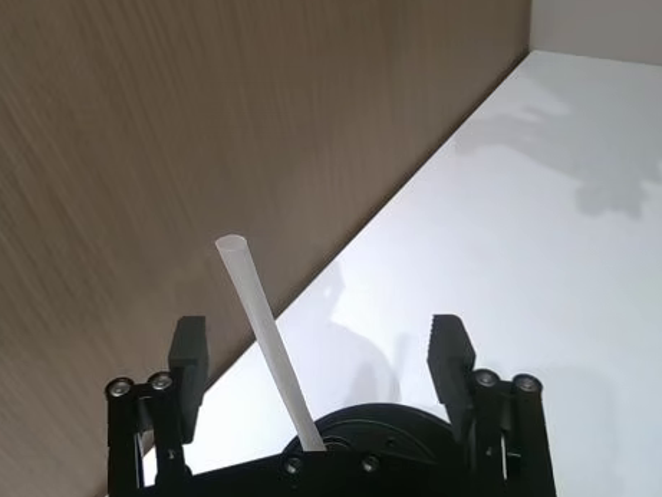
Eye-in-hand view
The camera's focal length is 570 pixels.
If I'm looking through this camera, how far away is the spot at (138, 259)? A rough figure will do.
Around 12 inches.

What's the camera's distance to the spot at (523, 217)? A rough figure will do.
Its depth is about 18 inches.

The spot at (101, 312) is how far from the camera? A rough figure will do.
Approximately 12 inches.

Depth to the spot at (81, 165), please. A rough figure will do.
I'd say 10 inches.

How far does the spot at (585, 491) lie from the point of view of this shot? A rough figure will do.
The camera is 12 inches from the spot at (585, 491).

